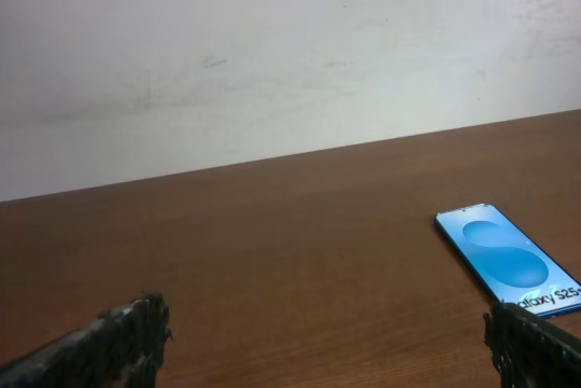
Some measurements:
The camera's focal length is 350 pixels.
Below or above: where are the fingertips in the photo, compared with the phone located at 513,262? Below
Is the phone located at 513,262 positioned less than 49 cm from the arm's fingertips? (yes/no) Yes
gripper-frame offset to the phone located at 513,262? Right by 17.3 cm, down by 13.4 cm, forward by 20.2 cm
